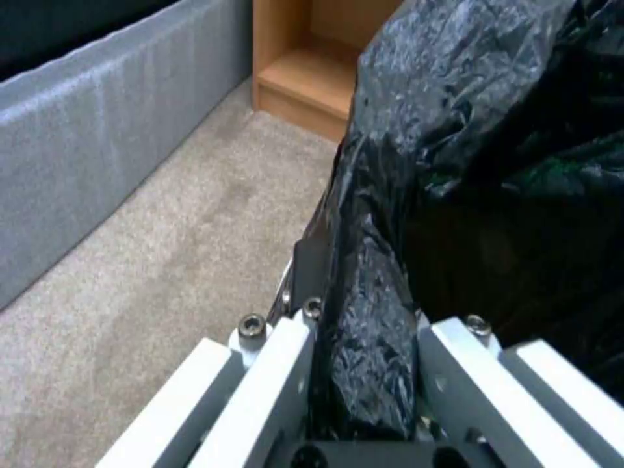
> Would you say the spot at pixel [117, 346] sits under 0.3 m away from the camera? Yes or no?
No.
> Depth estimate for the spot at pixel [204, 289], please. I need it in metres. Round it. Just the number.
0.47
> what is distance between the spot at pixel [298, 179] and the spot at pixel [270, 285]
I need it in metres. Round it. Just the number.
0.20
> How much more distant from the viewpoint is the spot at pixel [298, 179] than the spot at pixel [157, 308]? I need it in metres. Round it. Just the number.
0.19
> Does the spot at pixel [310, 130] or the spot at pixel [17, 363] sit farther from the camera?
spot at pixel [310, 130]
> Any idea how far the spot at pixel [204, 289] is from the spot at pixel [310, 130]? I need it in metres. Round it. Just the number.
0.38
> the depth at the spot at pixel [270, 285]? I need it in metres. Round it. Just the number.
0.49
